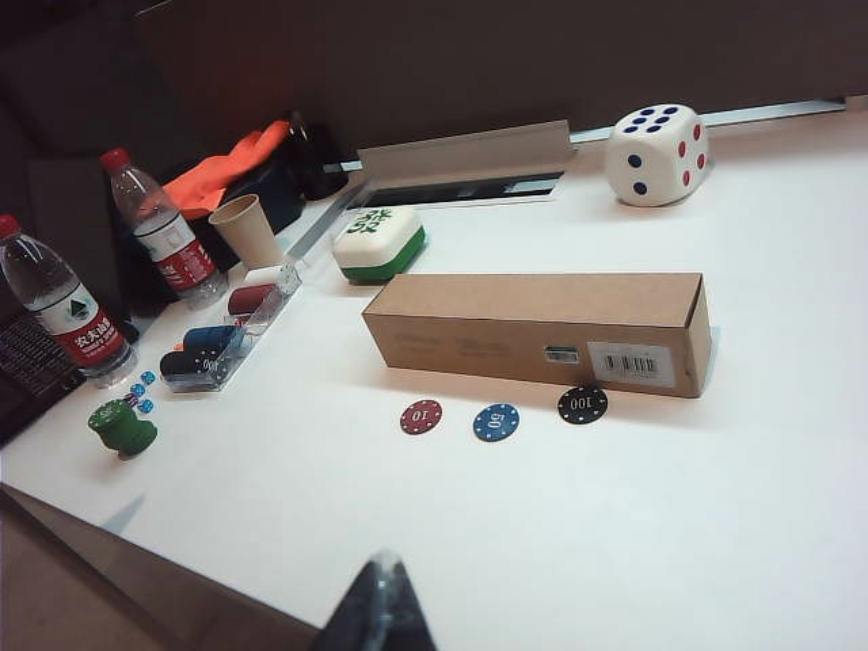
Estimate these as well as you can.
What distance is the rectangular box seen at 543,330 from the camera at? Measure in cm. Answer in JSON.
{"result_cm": 48.0}

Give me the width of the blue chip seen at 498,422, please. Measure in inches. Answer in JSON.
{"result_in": 1.5}

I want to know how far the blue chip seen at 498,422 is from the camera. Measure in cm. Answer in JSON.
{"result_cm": 49.7}

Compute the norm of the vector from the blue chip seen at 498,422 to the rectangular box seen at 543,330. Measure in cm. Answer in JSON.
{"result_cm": 8.4}

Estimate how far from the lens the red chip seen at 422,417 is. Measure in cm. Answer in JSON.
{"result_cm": 53.6}

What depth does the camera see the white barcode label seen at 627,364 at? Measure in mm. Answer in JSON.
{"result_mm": 460}

